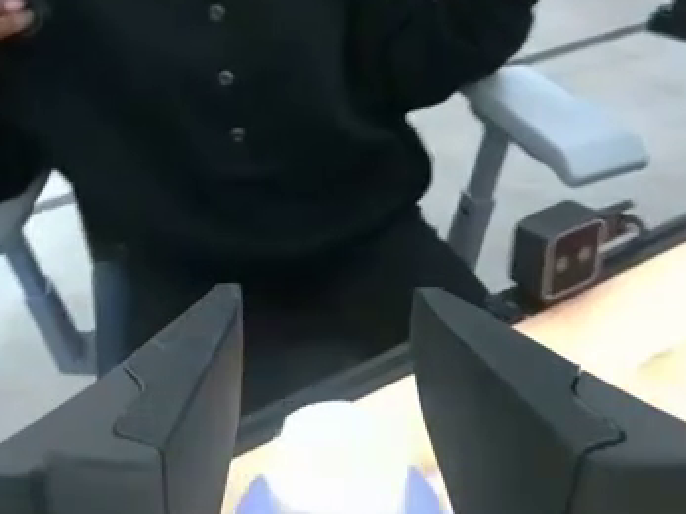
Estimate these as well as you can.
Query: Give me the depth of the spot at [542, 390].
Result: 7.3 centimetres
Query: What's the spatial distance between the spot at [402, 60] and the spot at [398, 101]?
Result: 4.9 centimetres
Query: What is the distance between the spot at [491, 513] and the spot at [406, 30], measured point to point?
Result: 64.3 centimetres
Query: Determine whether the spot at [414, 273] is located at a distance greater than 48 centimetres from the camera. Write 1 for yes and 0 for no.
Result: 1
